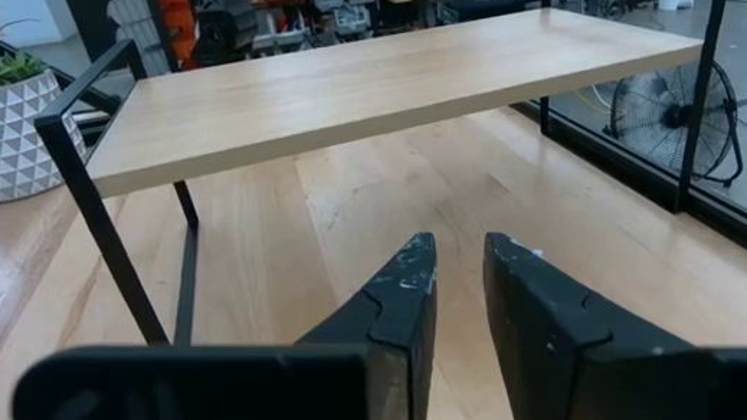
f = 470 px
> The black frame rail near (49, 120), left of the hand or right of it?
Left
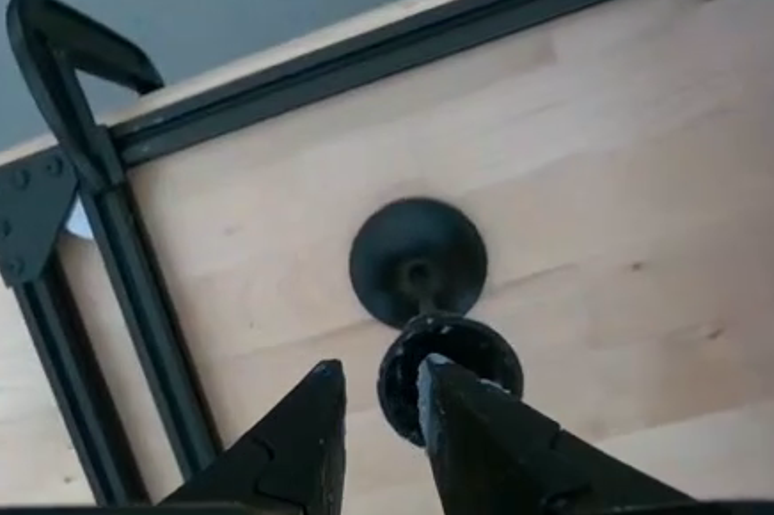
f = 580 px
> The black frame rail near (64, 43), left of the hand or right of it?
Left
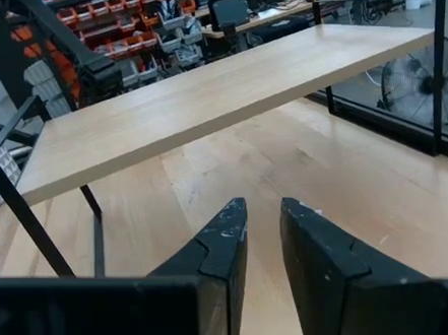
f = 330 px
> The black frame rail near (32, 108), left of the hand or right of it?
Left
